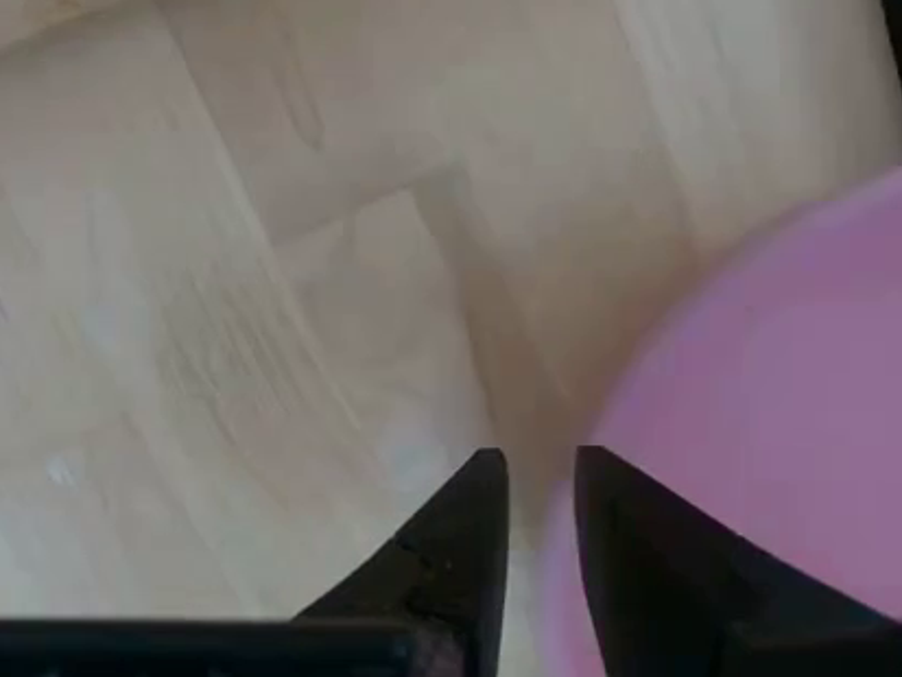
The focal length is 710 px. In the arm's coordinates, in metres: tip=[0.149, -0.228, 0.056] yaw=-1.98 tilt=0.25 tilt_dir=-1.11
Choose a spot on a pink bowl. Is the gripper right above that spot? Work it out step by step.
Pink bowl: at (889, 400)
Spot straight below the gripper: (468, 384)
Offset right in the picture ≈ 0.099 m
Offset up in the picture ≈ -0.003 m
Picture right, in the arm's axes = (cos(yaw), sin(yaw)) = (cos(-1.98), sin(-1.98)) = (-0.398, -0.917)
Picture up, in the arm's axes = (-sin(yaw), cos(yaw)) = (0.917, -0.398)
Move = offset right × picture right + offset up × picture up = 0.099 × (-0.398, -0.917) + (-0.003) × (0.917, -0.398) = (-0.042, -0.090) m
New position = tip + move = (0.149, -0.228) + (-0.042, -0.090) = (0.107, -0.318) m
Distance to move = √((-0.042)² + (-0.090)²) = 0.099 m
Lined up (within 0.02 m)? 0.099 ≥ 0.02, so no
